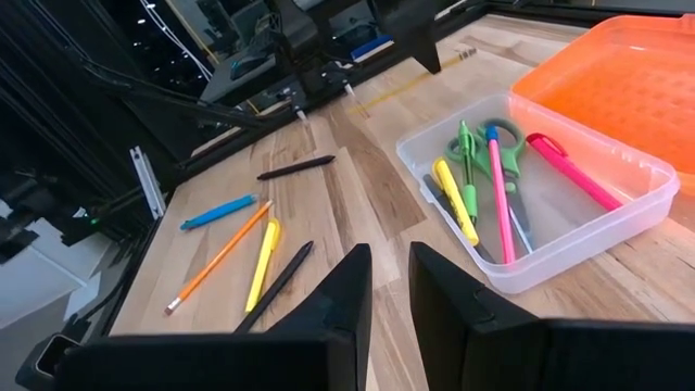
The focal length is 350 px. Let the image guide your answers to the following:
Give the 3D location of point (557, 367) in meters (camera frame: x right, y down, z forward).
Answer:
(0.022, 0.019, 0.038)

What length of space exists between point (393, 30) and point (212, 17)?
3617 millimetres

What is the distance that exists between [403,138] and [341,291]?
0.413 metres

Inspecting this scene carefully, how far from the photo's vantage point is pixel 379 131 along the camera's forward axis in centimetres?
51.1

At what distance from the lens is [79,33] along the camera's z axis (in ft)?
7.846

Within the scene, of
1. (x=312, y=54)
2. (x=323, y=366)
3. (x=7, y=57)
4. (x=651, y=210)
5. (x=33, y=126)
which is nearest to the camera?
(x=323, y=366)

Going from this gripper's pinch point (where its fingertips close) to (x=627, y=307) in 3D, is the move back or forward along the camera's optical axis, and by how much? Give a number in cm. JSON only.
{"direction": "forward", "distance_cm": 9.2}

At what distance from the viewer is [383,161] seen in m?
0.443

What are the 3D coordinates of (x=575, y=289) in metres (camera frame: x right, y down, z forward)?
(0.141, 0.060, 0.222)

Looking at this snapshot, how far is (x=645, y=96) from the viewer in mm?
306

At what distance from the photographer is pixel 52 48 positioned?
0.576m

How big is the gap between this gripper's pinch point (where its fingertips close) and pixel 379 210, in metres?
0.265

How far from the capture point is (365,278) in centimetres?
7.9

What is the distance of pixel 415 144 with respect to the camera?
386mm

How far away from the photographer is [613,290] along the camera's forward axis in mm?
212

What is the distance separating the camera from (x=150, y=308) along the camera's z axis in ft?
1.403

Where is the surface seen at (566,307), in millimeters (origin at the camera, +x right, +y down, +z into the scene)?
(132, 69, 216)

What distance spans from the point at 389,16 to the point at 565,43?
28.1 centimetres

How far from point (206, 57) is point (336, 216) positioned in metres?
3.548

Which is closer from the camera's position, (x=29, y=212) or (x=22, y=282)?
(x=29, y=212)

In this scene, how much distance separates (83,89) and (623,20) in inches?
31.43

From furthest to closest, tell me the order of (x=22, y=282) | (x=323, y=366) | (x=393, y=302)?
(x=22, y=282), (x=393, y=302), (x=323, y=366)

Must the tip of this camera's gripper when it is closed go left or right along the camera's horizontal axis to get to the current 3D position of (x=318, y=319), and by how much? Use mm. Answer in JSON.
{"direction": "left", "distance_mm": 16}

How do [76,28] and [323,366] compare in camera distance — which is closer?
[323,366]

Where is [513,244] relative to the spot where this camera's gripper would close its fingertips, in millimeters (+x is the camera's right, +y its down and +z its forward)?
(108, 18, 151)

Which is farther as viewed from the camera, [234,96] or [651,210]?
[234,96]

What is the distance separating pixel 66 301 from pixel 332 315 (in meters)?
3.678
